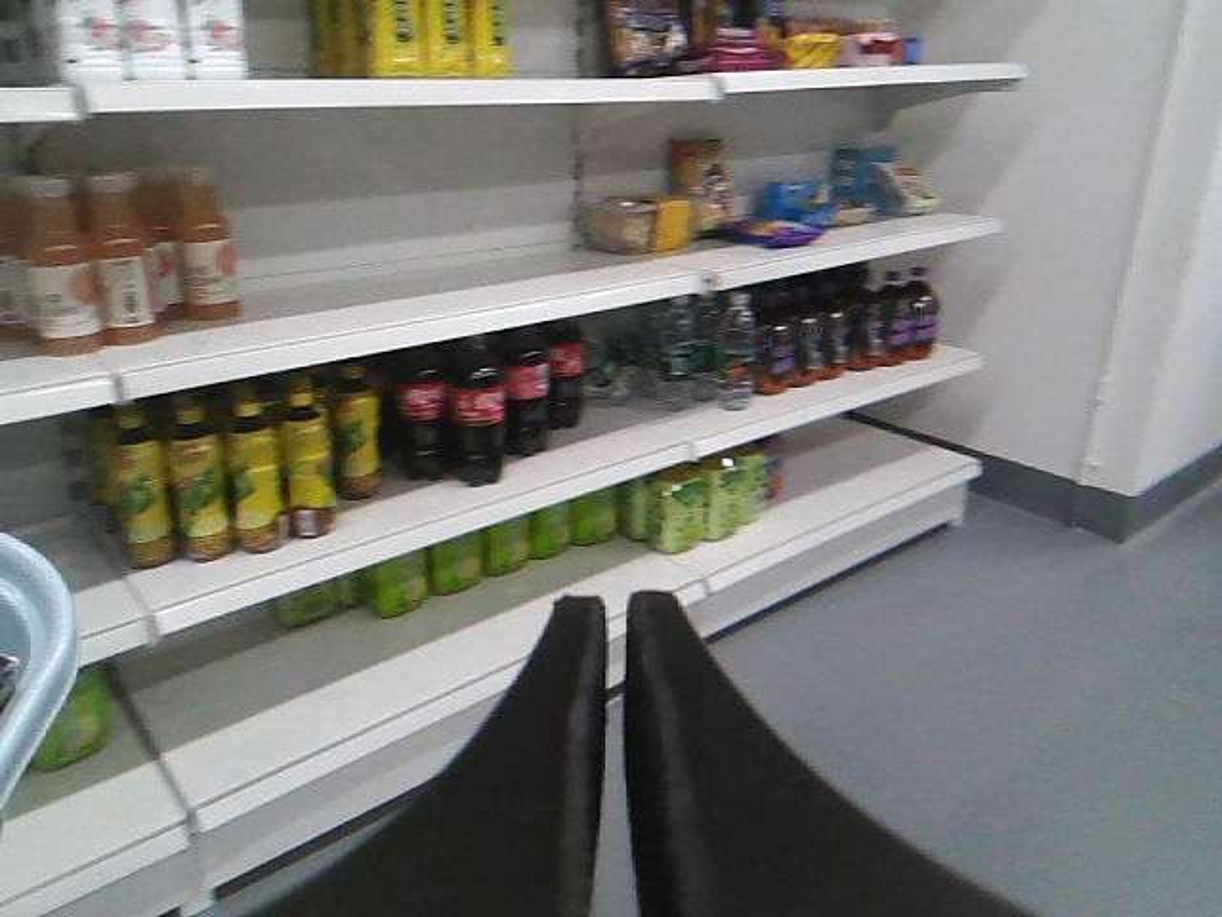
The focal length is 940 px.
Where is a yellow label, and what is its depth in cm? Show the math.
Location: (138, 463)
Opposite edges: (135, 445), (148, 542)
Apparent size = √((148 − 135)² + (542 − 445)²) = 98 px
Actual size ≈ 11.8 cm
Distance from the camera = focal length × actual size / apparent size = 940 × 11.8 / 98 = 113.2 cm
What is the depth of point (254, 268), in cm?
130.9
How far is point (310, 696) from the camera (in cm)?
137.8
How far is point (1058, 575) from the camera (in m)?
2.06
